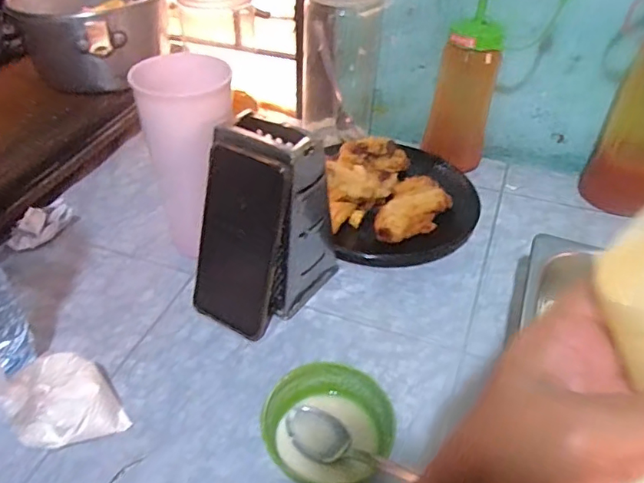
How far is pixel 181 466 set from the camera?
0.396 m

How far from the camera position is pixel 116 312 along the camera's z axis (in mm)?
503

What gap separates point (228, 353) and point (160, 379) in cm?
6.2

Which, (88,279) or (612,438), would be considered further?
(88,279)

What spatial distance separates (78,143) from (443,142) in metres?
0.460

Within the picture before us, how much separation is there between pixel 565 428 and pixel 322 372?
0.839ft

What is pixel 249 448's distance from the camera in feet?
1.336

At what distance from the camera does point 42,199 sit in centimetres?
60.4

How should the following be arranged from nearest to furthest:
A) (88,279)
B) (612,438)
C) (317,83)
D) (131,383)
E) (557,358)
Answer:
1. (612,438)
2. (557,358)
3. (131,383)
4. (88,279)
5. (317,83)

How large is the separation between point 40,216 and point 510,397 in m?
0.525

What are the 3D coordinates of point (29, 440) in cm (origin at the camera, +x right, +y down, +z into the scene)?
(-22.3, 15.2, 39.8)

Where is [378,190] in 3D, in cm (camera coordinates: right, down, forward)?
(6.4, -5.9, 60.7)

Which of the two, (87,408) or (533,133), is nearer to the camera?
(87,408)

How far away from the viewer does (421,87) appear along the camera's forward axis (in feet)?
2.293

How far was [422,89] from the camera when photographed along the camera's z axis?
0.700 meters

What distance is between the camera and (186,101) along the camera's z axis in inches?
17.90

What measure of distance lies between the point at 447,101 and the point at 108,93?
429mm

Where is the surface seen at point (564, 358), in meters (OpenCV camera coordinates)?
(0.089, 0.043, 0.200)

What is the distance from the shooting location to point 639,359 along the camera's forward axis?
7.91 inches

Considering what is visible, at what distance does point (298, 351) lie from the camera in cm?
47.7

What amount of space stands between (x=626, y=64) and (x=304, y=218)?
1.371 ft

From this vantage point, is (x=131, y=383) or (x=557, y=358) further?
(x=131, y=383)

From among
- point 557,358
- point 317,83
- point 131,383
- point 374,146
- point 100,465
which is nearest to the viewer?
point 557,358
